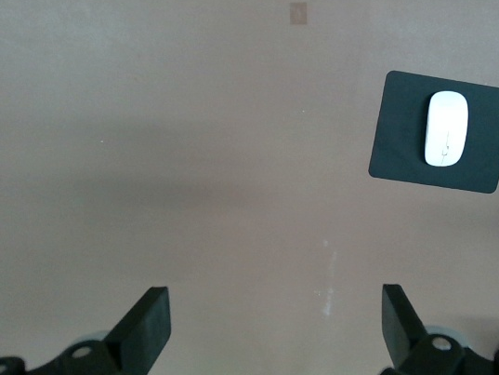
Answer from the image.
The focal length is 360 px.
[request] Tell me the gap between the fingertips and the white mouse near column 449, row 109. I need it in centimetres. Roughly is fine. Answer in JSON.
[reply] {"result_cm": 44}
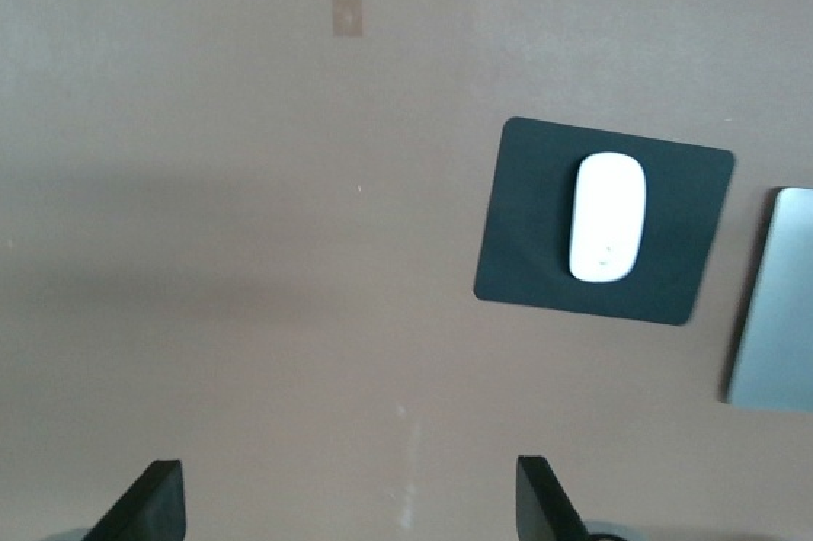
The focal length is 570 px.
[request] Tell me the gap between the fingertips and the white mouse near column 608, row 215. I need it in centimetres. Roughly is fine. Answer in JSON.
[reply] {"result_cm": 38}
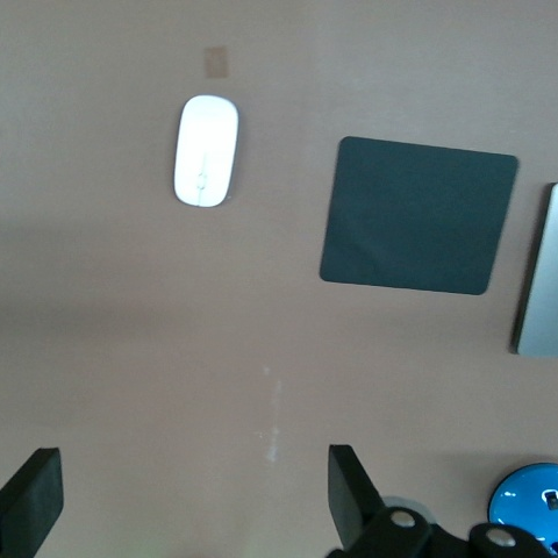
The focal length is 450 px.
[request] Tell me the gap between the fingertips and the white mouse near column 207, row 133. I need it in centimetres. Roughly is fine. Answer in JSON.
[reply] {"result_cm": 38}
